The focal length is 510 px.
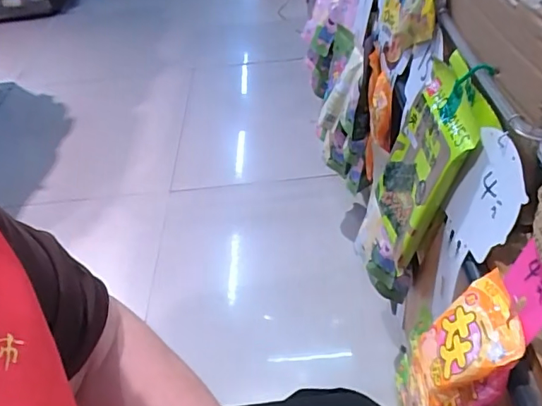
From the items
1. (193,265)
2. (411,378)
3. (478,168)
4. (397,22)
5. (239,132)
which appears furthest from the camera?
(239,132)

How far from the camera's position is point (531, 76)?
42.9cm

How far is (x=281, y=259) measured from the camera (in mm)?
1322

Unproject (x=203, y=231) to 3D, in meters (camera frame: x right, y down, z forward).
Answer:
(-0.185, 0.078, 1.404)

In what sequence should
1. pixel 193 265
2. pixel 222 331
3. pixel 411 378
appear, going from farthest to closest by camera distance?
pixel 193 265
pixel 222 331
pixel 411 378

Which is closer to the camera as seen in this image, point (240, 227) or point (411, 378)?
point (411, 378)

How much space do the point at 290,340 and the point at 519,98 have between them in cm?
84.2

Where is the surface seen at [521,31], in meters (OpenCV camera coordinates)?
(0.216, -0.148, 0.432)

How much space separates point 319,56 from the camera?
125.6 cm

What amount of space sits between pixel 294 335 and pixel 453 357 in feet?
2.472

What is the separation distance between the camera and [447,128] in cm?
51.8

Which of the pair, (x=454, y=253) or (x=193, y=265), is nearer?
(x=454, y=253)

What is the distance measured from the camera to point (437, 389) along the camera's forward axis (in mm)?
455

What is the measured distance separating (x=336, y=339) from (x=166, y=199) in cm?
64.6

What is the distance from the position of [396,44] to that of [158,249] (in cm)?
87.6

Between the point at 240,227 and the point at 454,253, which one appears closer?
the point at 454,253

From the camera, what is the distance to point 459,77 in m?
0.511

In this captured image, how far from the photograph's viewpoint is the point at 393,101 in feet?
2.559

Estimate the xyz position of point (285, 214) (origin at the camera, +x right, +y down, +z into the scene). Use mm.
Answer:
(40, 32, 1406)

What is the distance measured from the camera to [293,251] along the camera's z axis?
133.0 centimetres

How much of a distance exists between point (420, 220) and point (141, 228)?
102.3 cm

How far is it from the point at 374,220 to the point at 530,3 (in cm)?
46.8

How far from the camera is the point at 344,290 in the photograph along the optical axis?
120.9 centimetres
